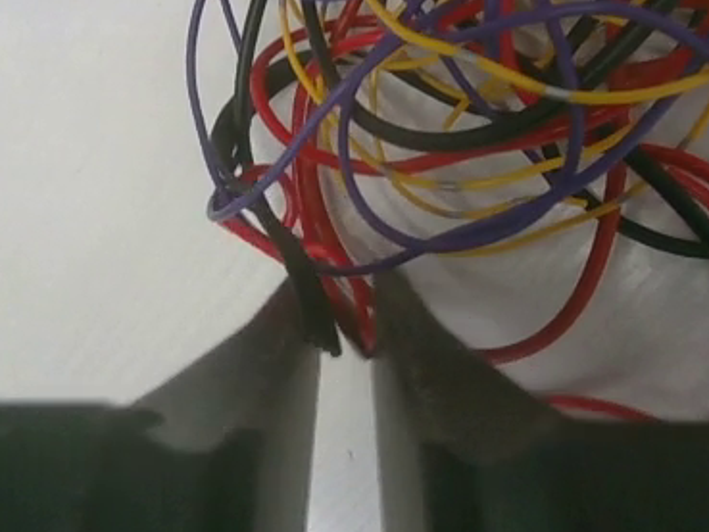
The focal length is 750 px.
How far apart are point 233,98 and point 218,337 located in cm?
6.0

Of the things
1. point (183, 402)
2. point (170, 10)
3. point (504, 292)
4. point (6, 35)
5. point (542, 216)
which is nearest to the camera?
point (183, 402)

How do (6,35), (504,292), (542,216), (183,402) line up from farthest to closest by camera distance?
(6,35) > (504,292) > (542,216) > (183,402)

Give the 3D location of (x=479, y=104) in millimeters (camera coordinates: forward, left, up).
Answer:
(148, -25, 32)

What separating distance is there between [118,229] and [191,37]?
56mm

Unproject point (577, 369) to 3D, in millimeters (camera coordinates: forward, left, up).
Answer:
(155, -45, -21)

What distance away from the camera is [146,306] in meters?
0.200

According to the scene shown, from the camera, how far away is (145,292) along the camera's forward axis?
0.200 m

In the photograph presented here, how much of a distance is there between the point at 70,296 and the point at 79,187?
3.1 centimetres

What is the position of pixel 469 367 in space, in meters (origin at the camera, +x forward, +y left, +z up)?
(0.095, -0.014, -0.013)

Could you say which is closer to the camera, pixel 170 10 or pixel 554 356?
pixel 554 356

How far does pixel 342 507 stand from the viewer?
0.178m

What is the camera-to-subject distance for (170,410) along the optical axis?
80 mm

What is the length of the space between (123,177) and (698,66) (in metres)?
0.144

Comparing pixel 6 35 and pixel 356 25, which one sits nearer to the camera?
pixel 356 25

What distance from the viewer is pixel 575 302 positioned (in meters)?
0.149

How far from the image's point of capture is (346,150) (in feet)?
0.512

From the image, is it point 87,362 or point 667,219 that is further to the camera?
point 87,362

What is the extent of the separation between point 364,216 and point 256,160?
34 millimetres

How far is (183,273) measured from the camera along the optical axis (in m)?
0.195

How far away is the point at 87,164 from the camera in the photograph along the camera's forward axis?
8.16 inches

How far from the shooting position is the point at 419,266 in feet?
0.548

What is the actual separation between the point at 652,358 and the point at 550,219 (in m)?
0.033
